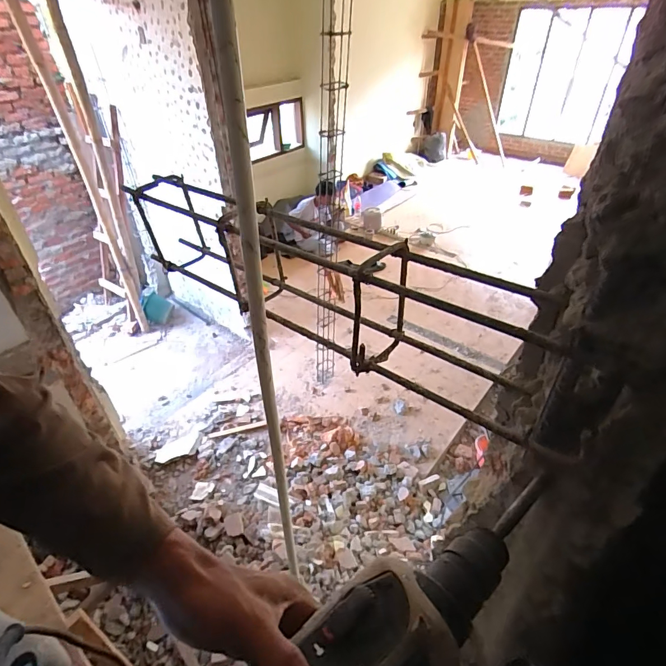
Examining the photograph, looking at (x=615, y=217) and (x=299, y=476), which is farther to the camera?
(x=299, y=476)

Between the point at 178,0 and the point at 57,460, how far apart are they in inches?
103.99

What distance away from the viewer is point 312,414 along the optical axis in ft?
9.62

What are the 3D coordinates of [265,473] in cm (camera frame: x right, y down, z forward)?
(-42.2, 87.8, 257.2)

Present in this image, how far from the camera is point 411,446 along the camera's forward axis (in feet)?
8.90

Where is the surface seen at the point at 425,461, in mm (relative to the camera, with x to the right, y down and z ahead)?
(587, 818, 2629)

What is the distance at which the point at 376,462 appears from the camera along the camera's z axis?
2.62 meters

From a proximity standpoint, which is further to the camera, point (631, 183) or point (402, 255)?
point (402, 255)

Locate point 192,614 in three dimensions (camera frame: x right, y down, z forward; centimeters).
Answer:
(-9.4, 18.9, 27.6)

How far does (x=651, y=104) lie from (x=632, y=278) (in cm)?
9.9

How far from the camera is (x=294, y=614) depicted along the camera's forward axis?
0.978 feet

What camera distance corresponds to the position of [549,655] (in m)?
1.66

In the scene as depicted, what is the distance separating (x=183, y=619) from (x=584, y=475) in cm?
33.6

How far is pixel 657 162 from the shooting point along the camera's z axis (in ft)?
0.75

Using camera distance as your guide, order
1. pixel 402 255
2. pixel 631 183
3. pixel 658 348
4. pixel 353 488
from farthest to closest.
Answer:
pixel 353 488
pixel 402 255
pixel 658 348
pixel 631 183

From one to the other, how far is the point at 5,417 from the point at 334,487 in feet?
7.75

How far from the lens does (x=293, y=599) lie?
0.995 feet

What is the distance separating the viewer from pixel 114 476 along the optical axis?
1.046ft

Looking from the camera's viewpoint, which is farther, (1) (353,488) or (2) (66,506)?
(1) (353,488)

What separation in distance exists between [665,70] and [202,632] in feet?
1.40

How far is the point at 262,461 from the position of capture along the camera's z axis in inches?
104.42

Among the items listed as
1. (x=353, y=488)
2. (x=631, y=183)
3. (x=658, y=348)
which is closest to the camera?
(x=631, y=183)

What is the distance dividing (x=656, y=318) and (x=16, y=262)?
7.181 ft
